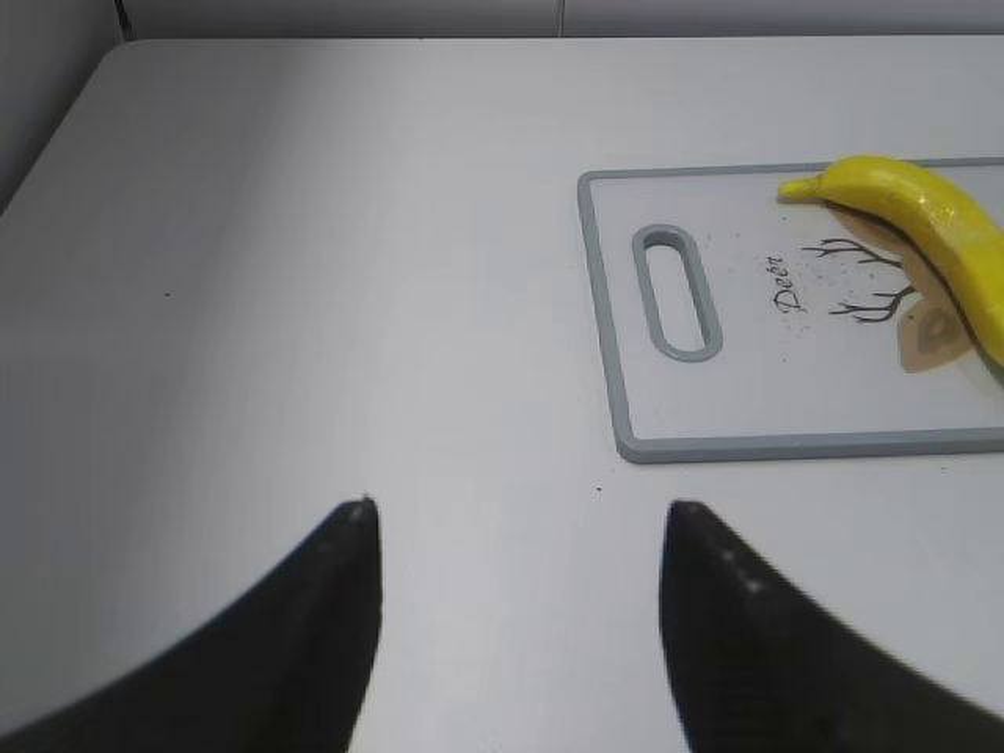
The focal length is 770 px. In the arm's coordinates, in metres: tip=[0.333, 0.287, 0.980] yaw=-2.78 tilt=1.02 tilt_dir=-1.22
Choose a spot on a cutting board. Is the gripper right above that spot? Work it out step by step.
Cutting board: pixel (769, 328)
Where the gripper would land: below the image
Gap right in the image ≈ 0.150 m
Gap up in the image ≈ 0.234 m
Image right, in the arm's axes = (cos(yaw), sin(yaw)) = (cos(-2.78), sin(-2.78)) = (-0.935, -0.354)
Image up, in the arm's axes = (-sin(yaw), cos(yaw)) = (0.354, -0.935)
Move = gap right · image right + gap up · image up = 0.150 · (-0.935, -0.354) + 0.234 · (0.354, -0.935) = (-0.057, -0.272) m
Goal = tip + move = (0.333, 0.287) + (-0.057, -0.272) = (0.276, 0.015) m
Length of the move = √((-0.057)² + (-0.272)²) = 0.278 m
Lined up (within 0.02 m)? 0.278 ≥ 0.02, so no
